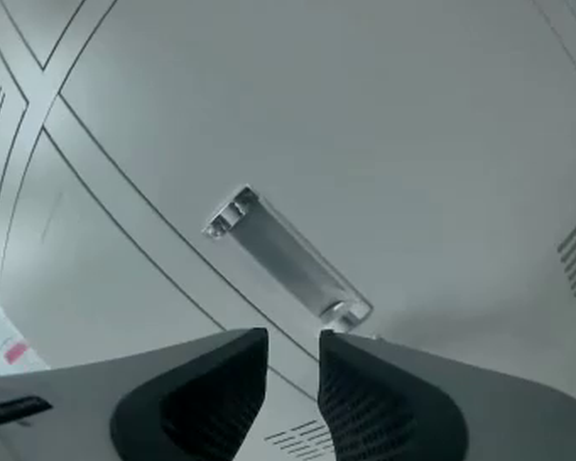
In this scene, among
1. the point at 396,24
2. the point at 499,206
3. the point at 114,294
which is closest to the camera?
the point at 396,24

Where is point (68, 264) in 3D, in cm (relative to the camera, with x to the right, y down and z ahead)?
(-17.8, 3.2, 17.2)

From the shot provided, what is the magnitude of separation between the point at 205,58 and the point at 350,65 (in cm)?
7.5

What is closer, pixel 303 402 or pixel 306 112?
pixel 306 112

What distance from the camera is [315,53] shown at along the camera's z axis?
0.106 m

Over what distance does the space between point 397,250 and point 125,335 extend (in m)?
0.215

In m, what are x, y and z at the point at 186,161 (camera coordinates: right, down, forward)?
(-0.056, -0.037, 0.132)

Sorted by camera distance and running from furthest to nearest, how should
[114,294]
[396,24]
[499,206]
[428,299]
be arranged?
[114,294]
[428,299]
[499,206]
[396,24]

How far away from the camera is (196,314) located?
0.548 ft

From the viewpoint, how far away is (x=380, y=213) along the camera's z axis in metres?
0.129

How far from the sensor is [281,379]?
0.588 ft

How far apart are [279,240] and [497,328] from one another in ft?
0.549

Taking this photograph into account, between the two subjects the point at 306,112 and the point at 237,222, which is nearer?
the point at 306,112

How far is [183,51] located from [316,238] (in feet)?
0.413

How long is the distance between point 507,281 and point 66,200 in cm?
30.9

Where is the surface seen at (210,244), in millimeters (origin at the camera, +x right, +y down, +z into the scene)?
(-45, 8, 147)

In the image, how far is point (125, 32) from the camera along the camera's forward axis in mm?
110

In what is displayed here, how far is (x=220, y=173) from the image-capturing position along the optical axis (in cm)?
13.2

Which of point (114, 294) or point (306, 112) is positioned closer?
point (306, 112)

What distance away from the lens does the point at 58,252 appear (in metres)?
0.170

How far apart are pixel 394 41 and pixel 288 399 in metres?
0.249

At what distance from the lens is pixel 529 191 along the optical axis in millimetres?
114

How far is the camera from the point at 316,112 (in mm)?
116
